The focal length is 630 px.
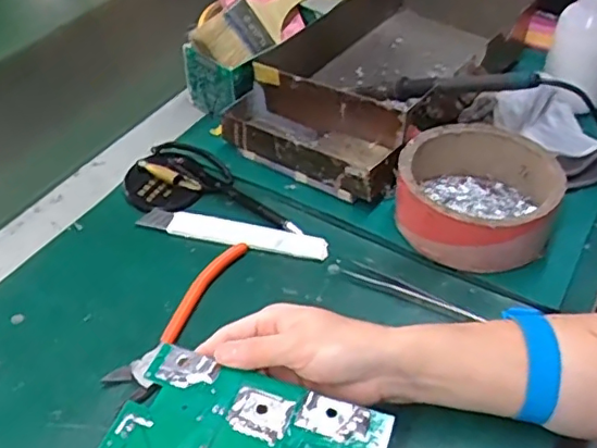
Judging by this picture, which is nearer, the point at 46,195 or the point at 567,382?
the point at 567,382

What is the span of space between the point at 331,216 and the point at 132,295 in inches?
6.59

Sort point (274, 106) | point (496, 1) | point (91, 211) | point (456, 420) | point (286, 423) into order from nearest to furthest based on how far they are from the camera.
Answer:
point (286, 423), point (456, 420), point (91, 211), point (274, 106), point (496, 1)

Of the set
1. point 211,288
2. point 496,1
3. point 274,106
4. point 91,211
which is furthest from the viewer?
point 496,1

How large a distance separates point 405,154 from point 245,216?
13.9 centimetres

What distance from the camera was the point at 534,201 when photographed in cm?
50.9

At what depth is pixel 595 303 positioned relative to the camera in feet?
1.510

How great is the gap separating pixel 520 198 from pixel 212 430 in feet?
1.049

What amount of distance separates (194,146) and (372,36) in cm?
25.2

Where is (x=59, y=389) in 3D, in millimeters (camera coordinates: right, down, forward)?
(-155, 108, 412)

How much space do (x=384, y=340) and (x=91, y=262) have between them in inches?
10.00

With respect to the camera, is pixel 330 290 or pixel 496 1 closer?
pixel 330 290

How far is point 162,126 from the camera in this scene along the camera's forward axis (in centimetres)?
60.4

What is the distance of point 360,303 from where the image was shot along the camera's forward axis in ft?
1.531

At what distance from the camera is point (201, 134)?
593 millimetres

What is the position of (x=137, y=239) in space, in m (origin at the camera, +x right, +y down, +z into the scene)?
(-0.129, 0.013, 0.510)

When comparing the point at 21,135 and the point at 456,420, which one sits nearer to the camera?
the point at 456,420

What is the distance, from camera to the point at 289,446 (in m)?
0.328

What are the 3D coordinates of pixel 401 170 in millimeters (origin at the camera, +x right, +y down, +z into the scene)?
(78, -41, 474)

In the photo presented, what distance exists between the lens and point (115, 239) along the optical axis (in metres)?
0.511

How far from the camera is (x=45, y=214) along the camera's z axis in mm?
530

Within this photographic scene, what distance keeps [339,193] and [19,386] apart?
27.5 centimetres

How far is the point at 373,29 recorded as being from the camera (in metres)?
0.698
